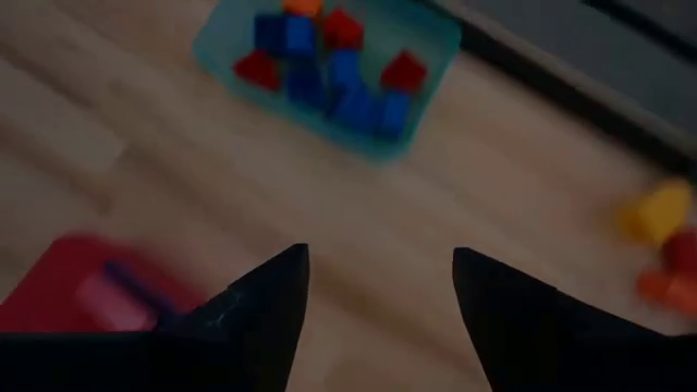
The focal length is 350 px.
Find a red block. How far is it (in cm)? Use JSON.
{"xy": [403, 77], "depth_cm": 31.3}
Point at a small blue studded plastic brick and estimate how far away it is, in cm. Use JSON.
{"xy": [344, 70], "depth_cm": 30.3}
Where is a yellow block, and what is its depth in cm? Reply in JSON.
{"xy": [651, 217], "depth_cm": 30.0}
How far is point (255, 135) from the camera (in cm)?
32.9
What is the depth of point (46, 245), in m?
0.309
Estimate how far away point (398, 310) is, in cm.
31.1
